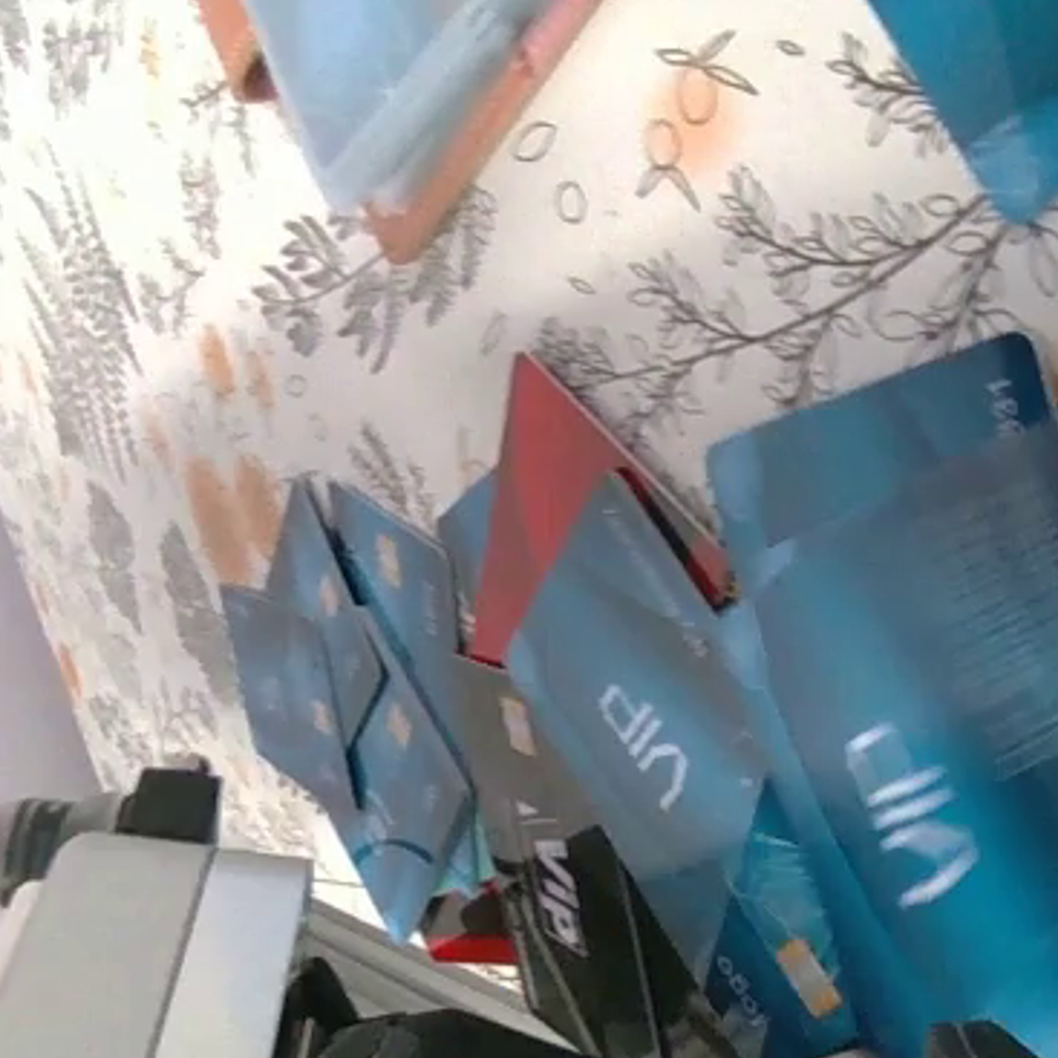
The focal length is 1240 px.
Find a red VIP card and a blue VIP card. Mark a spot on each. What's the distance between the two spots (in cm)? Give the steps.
Red VIP card: pixel (563, 451), depth ≈ 19.2 cm
Blue VIP card: pixel (281, 667), depth ≈ 33.6 cm
Gap across the image ≈ 9.6 cm
Depth gap = 33.6 - 19.2 = 14.4 cm
Straight-line distance = sqrt(gap across the image^2 + depth gap^2) = sqrt(9.6^2 + 14.4^2) = 17.3 cm
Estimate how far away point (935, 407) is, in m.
0.13
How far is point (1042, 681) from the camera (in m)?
0.12
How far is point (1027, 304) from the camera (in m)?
0.12
